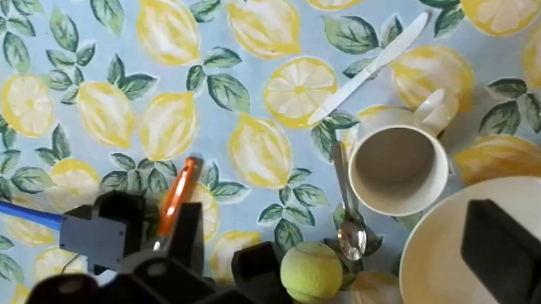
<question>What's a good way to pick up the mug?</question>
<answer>Grip it by its handle.</answer>
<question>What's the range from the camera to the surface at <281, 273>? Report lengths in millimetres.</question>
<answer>Around 522 mm.</answer>
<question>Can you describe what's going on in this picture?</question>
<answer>A camera looks down on a table covered with a light blue, fruit-patterned cloth. Cutlery, a mug, a ball, a pale round dish and an orange object are spread across it. Dark parts, probably from the gripper, show along the bottom edge.</answer>
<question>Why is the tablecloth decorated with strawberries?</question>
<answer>The tablecloth is actually decorated with lemons and green leaves, not strawberries.</answer>
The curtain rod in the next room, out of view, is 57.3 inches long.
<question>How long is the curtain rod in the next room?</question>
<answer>The curtain rod in the next room is 57.3 inches long.</answer>
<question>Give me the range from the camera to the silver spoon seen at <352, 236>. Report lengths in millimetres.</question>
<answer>Around 528 mm.</answer>
